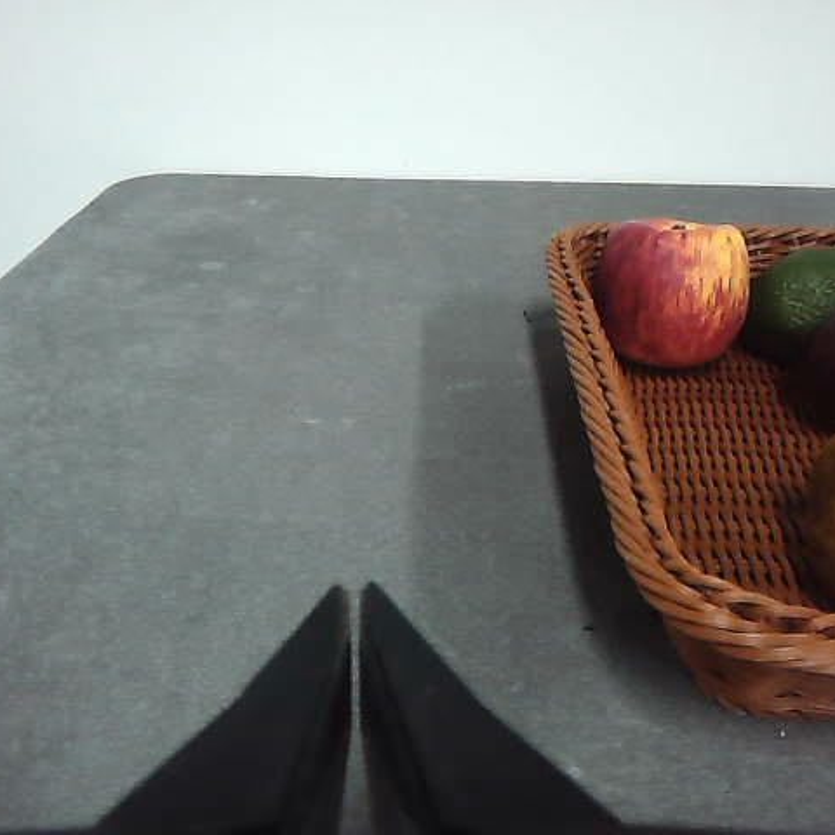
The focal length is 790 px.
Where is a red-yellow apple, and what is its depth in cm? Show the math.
Location: (674, 277)
Opposite edges: (670, 218), (670, 366)
Span in the image = 366 - 218 = 148 px
True span ≈ 6.9 cm
Distance from the camera = focal length · true span / span in the image = 790 · 6.9 / 148 = 36.8 cm
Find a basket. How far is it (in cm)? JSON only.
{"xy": [703, 451], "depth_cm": 33.4}
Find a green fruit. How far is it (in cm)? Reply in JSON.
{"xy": [816, 282], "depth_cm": 36.8}
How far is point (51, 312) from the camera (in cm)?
47.3
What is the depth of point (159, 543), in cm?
30.3
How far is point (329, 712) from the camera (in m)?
0.095
